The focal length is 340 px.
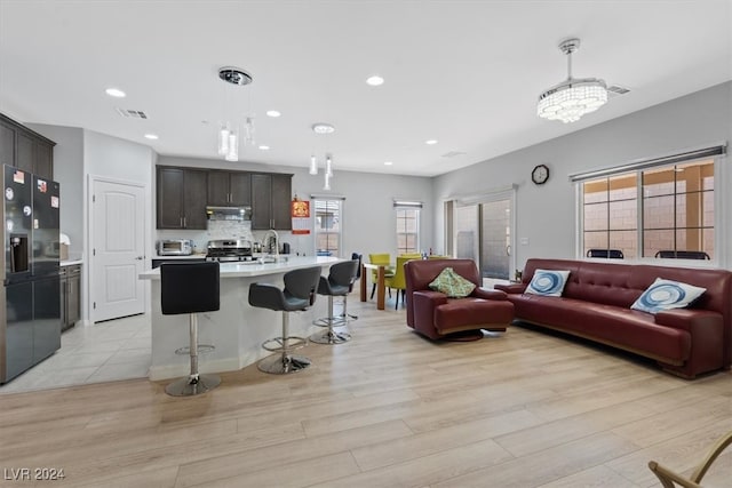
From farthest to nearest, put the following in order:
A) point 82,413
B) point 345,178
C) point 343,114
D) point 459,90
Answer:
1. point 345,178
2. point 343,114
3. point 459,90
4. point 82,413

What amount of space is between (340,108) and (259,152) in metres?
2.68

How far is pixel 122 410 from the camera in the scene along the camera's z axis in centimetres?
243

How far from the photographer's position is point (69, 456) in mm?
1929

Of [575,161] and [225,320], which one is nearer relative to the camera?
[225,320]

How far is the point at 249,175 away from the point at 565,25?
567 centimetres

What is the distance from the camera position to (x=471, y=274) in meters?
4.71

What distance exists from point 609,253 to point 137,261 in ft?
23.5

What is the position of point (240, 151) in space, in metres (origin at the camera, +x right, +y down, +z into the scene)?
(-2.25, -1.67, 6.12)

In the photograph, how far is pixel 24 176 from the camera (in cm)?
310

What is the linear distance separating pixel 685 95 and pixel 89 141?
760 centimetres

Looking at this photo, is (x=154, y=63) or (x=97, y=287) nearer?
(x=154, y=63)

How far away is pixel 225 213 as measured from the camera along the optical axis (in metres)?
6.66

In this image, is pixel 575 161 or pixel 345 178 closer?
pixel 575 161

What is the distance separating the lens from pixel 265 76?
3285 millimetres

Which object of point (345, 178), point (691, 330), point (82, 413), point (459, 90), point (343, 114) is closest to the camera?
point (82, 413)

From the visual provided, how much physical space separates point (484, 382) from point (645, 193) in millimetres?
3478

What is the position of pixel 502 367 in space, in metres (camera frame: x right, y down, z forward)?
(1.30, 1.18, 3.24)

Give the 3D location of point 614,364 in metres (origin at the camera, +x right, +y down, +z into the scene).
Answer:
(2.42, 1.17, 3.31)

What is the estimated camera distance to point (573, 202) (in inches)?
202

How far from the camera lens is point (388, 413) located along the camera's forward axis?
2.40 meters

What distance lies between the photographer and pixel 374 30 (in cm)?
258

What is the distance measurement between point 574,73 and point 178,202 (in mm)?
6308
